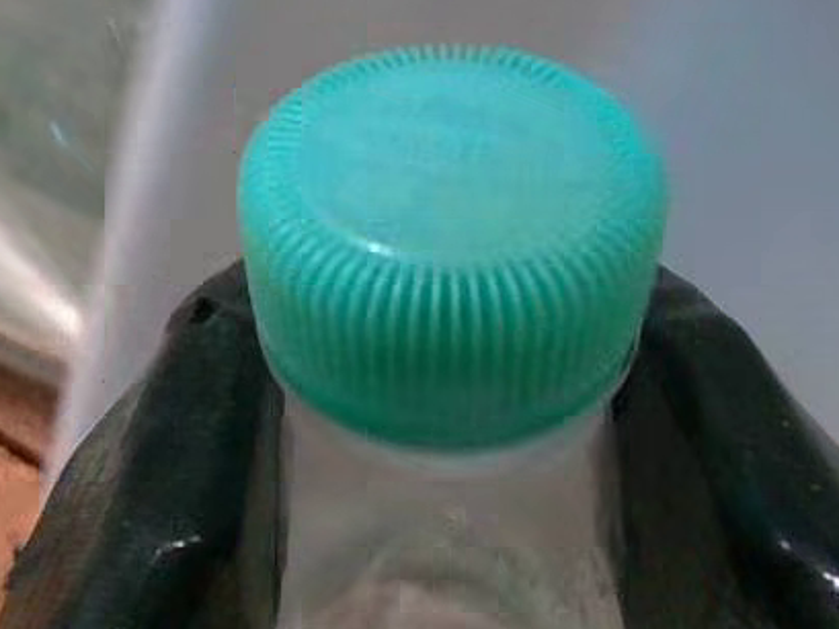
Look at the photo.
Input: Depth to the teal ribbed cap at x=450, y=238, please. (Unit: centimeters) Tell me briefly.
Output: Along the camera's viewing axis, the teal ribbed cap at x=450, y=238 is 6.1 centimeters out.
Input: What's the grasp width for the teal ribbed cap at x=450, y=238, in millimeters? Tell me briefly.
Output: The span of the teal ribbed cap at x=450, y=238 from edge to edge is 34 millimeters.
